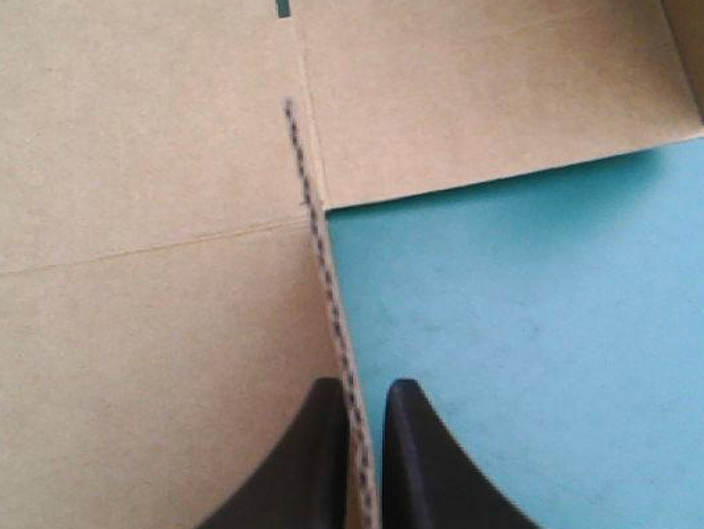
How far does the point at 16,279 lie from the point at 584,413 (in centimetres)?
15.0

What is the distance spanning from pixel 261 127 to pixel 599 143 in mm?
93

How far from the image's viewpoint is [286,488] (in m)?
0.08

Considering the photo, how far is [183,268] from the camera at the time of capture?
172 mm

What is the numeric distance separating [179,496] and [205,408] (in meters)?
0.02

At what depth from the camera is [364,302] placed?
0.17 metres

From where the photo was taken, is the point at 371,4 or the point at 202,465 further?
the point at 371,4

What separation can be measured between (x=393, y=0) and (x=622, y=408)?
5.09 inches

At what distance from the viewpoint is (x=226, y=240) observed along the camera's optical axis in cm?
17.4

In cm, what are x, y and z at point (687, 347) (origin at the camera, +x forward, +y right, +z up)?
(16.8, 8.6, -2.1)

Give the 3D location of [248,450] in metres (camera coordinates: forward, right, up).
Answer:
(0.160, -0.025, -0.045)

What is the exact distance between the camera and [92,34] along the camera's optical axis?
19.0 centimetres

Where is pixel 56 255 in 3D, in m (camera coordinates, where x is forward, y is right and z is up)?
(0.174, -0.078, 0.002)

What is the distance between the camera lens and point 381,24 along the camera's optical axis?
0.622ft

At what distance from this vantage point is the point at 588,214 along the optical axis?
6.97 inches

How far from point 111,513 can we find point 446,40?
153 millimetres

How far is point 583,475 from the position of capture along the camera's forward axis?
0.526ft

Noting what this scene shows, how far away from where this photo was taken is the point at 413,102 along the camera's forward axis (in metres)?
0.18

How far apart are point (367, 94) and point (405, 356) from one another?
0.244 ft
